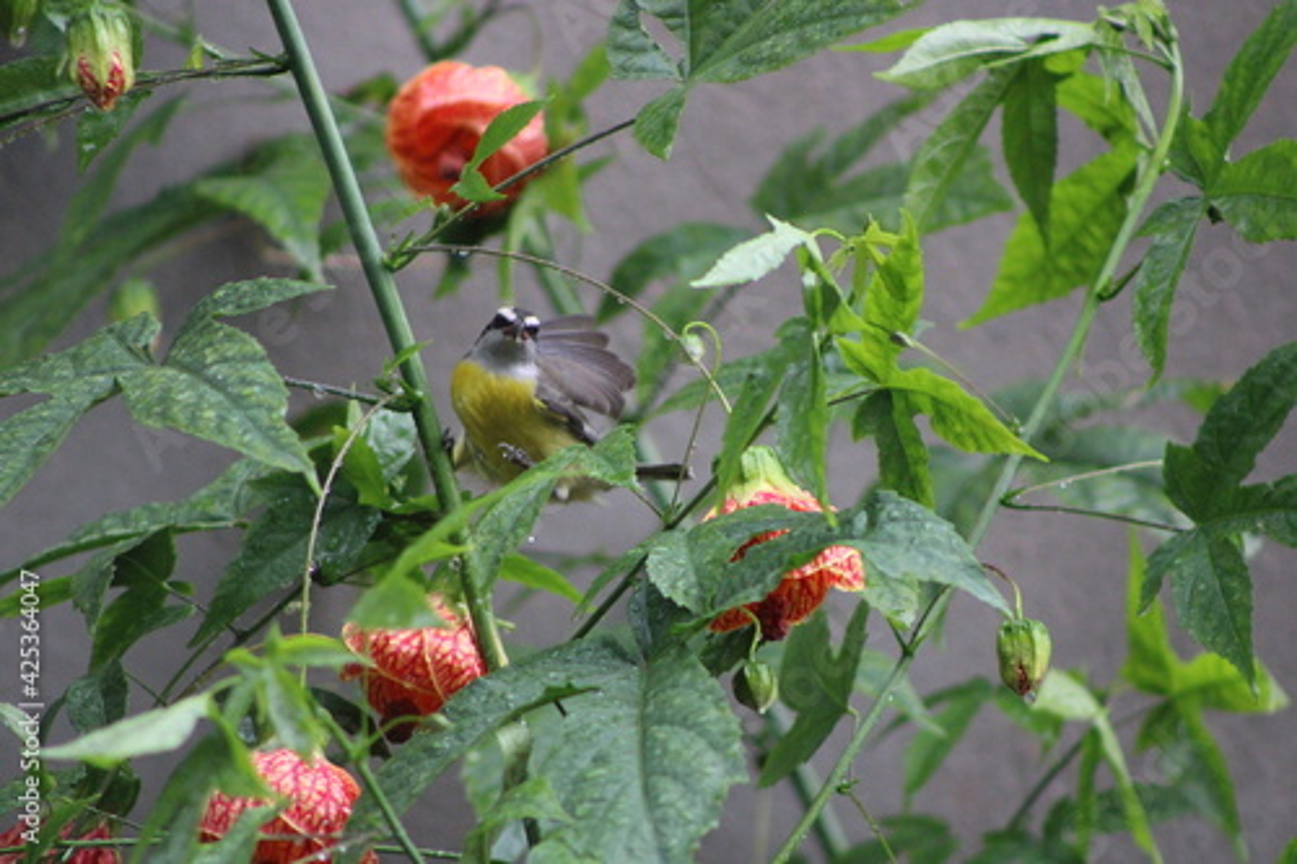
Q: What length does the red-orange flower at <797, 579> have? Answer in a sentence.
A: It measures roughly 45 millimeters.
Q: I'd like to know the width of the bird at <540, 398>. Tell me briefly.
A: About 56 millimeters across.
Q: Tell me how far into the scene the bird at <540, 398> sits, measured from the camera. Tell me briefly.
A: Estimated at 785 millimeters.
